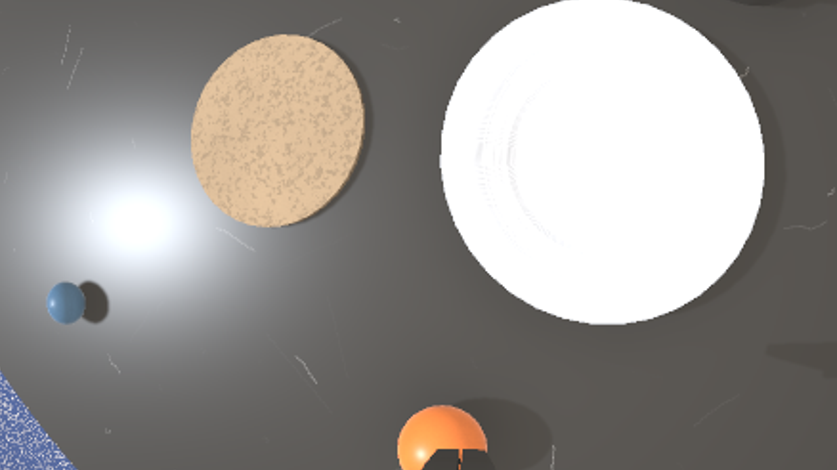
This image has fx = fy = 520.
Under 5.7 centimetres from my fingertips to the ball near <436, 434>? No
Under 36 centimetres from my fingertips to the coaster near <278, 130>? Yes
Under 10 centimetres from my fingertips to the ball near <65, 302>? No
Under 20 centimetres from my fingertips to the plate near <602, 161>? Yes
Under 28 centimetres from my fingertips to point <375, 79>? Yes
